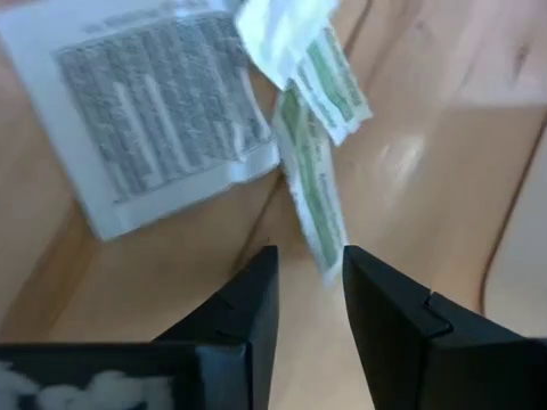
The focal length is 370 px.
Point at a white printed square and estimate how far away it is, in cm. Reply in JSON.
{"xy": [155, 108], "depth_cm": 8.6}
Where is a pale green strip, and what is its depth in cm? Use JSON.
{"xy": [310, 211], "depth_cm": 11.3}
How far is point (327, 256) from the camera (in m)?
0.119
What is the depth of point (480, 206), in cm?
16.3
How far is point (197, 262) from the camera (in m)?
0.099
